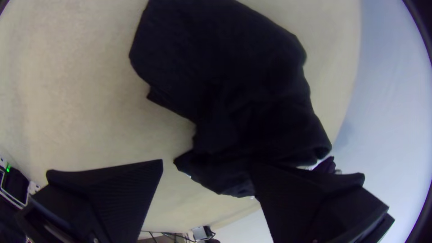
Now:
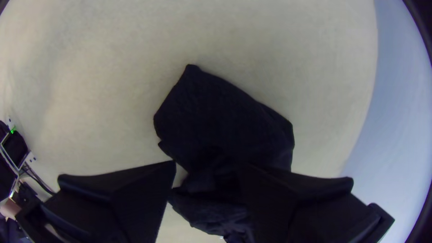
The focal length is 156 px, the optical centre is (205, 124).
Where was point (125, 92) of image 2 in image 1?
[92, 47]
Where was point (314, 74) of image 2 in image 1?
out of view
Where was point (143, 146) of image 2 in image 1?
[133, 108]
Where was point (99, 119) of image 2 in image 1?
[74, 96]
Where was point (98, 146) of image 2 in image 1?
[85, 133]
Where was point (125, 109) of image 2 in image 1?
[97, 69]
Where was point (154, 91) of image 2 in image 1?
[124, 31]
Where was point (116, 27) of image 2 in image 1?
out of view
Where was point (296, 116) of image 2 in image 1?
[295, 27]
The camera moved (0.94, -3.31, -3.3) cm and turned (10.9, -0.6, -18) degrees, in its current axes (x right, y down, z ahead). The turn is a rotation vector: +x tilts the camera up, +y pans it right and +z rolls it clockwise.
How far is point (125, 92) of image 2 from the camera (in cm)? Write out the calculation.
In image 1: (92, 47)
Lens distortion: too large to triangulate
Depth ≈ 12.6 cm
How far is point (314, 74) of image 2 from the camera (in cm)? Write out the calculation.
In image 1: out of view, so can't triangulate
Depth ≈ 13.2 cm
